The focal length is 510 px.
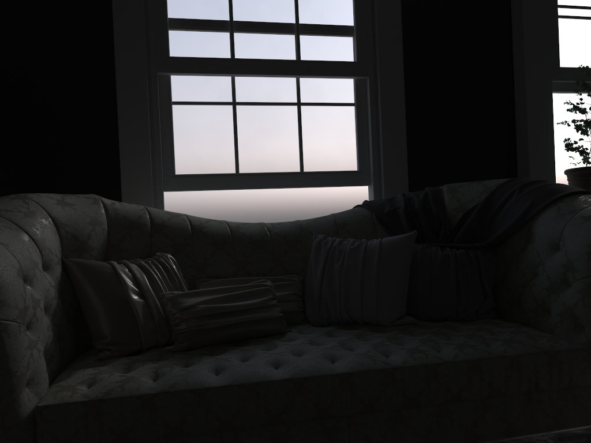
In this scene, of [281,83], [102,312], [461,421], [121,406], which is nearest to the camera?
[121,406]

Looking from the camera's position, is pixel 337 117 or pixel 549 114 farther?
pixel 549 114

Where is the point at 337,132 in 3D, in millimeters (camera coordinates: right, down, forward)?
(282, -666, 3446)

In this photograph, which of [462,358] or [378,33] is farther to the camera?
[378,33]

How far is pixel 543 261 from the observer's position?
7.44ft

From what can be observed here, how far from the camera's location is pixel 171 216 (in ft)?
8.73

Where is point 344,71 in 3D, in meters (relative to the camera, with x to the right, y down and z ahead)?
(0.32, -1.05, 3.37)

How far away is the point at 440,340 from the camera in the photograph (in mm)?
2036

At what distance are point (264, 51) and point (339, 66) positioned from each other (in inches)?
19.5

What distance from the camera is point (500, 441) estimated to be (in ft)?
2.78

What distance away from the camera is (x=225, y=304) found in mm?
2135

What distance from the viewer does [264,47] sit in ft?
10.8

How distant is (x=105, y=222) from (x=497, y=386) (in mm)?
1828

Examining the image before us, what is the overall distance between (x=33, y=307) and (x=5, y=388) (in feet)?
1.01

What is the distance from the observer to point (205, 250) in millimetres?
2599

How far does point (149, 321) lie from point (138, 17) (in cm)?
193

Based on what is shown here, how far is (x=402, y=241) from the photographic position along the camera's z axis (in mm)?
2473

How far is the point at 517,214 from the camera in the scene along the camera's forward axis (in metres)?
2.45

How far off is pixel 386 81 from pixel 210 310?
2.09m

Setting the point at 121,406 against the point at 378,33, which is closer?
the point at 121,406

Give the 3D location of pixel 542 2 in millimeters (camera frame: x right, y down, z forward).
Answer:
(1770, -1645, 3662)

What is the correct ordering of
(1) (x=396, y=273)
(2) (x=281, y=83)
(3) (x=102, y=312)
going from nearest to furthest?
(3) (x=102, y=312), (1) (x=396, y=273), (2) (x=281, y=83)

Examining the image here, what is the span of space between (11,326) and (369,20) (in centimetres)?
285
